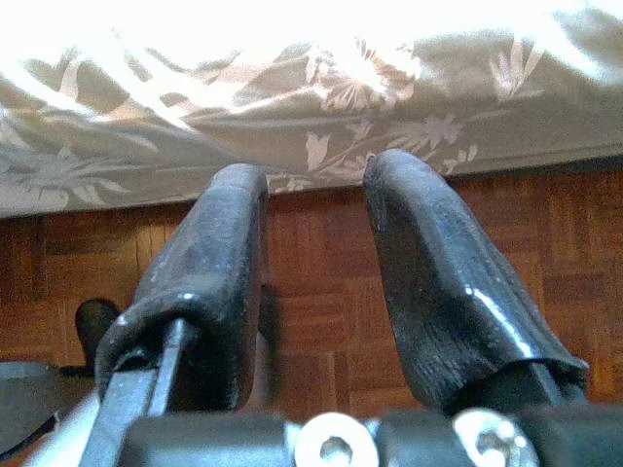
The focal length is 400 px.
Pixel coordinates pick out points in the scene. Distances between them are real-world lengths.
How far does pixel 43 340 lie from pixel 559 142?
2.860 feet

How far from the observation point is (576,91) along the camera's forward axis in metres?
0.391

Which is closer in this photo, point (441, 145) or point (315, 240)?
point (441, 145)

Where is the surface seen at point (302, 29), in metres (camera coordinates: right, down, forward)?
(-0.005, -0.169, 0.327)

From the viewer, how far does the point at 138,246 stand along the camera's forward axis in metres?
0.709

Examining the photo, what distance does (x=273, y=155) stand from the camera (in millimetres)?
413

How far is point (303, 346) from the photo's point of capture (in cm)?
72.5

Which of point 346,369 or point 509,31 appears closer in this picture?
point 509,31

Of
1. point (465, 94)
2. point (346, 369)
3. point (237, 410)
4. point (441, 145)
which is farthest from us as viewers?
point (346, 369)

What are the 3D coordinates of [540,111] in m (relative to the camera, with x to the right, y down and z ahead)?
(0.248, -0.126, 0.410)

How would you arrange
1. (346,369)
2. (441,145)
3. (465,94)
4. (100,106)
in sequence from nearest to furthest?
(100,106)
(465,94)
(441,145)
(346,369)

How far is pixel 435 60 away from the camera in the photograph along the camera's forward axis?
0.350 metres

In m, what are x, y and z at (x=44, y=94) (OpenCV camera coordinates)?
(-0.209, -0.107, 0.307)

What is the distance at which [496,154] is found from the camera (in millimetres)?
498

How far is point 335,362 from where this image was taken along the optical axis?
729mm

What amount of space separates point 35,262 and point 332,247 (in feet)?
1.760

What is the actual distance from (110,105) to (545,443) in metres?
0.357

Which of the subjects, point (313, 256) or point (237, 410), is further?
point (313, 256)

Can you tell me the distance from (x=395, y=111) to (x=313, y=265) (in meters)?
0.405

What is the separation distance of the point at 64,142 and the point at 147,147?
0.067 m

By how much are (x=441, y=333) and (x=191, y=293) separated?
0.041 meters

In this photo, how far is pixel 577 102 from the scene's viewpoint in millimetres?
403

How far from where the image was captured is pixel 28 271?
0.695m
